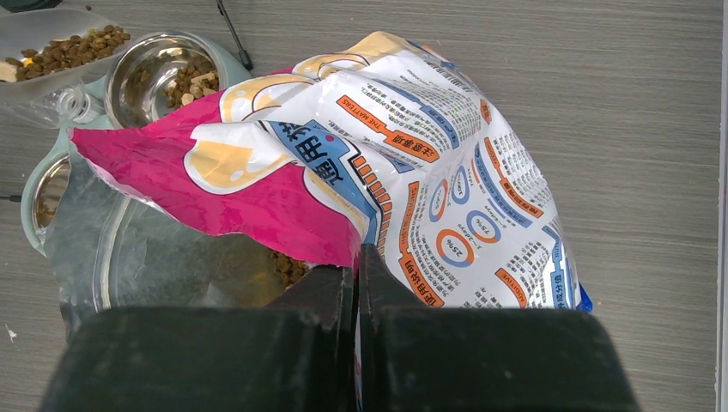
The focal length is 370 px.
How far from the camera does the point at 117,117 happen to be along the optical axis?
0.396 m

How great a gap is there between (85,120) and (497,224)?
431 mm

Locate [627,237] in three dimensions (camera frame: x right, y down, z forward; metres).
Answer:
(0.287, 0.033, 0.405)

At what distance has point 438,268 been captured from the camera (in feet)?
0.624

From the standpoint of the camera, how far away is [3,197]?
1.473 feet

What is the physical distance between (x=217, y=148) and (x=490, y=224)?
0.155m

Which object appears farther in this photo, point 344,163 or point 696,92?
point 696,92

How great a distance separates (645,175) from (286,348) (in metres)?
0.497

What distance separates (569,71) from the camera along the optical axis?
42.9 centimetres

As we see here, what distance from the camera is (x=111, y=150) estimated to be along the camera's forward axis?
146mm

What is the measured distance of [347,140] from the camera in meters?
0.175

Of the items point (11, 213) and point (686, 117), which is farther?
point (11, 213)

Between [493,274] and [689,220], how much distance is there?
0.348m

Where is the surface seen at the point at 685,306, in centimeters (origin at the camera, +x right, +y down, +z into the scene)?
(34.3, 10.7, 39.4)

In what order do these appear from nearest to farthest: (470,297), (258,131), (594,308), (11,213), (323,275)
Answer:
(323,275) → (258,131) → (470,297) → (594,308) → (11,213)

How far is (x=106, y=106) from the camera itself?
1.290 ft

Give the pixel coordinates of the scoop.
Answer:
(64, 47)

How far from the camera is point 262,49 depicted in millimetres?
453
